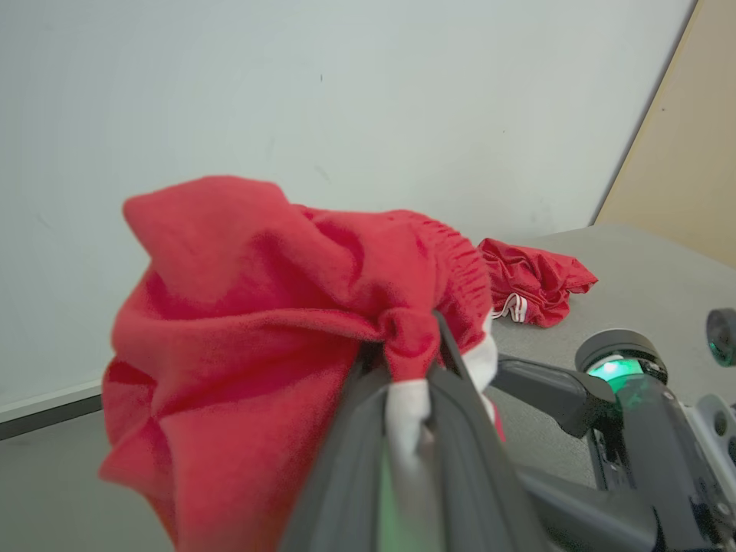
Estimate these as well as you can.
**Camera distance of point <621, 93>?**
around 123.3 cm

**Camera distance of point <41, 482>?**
around 58.0 cm

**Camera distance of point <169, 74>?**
around 53.6 cm

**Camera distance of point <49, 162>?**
around 50.5 cm

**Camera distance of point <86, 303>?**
around 61.0 cm

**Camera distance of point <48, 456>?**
around 61.7 cm

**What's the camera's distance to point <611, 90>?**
around 118.9 cm

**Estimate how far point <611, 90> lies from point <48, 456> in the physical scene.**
around 172.6 cm

